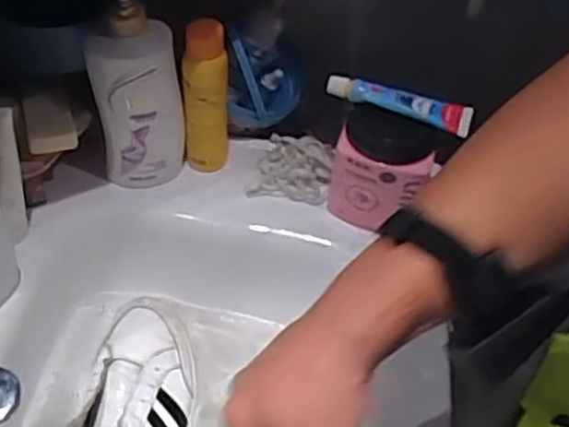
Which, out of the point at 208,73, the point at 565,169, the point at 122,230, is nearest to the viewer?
the point at 565,169

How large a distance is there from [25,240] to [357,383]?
0.390 metres

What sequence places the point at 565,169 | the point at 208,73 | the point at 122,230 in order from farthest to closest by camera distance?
the point at 122,230, the point at 208,73, the point at 565,169

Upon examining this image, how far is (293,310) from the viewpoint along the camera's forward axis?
73.9 centimetres

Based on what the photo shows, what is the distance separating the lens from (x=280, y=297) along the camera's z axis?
738 mm

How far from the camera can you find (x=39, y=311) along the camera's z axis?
67.9 cm

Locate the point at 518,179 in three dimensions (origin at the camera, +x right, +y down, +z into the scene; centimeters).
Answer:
(12.4, -2.1, 40.7)

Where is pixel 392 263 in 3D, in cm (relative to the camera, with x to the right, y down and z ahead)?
(5.8, 2.7, 41.6)

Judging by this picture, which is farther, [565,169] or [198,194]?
[198,194]

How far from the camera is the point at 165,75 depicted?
0.620 metres

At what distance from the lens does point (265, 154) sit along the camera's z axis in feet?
2.495

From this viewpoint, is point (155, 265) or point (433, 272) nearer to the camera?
point (433, 272)

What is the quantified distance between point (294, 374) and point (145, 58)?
314 millimetres

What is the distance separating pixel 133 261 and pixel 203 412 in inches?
6.42

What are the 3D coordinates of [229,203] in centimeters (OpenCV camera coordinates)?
(-6.0, -1.1, 73.0)

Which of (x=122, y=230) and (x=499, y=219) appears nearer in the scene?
(x=499, y=219)

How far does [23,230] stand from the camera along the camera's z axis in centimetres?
65.3

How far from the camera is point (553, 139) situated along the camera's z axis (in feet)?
1.324

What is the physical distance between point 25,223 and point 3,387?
244 mm

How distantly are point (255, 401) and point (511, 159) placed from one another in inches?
8.01

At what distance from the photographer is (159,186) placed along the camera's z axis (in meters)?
0.722

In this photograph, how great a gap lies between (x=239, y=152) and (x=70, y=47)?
0.217 metres

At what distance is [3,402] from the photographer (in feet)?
1.406
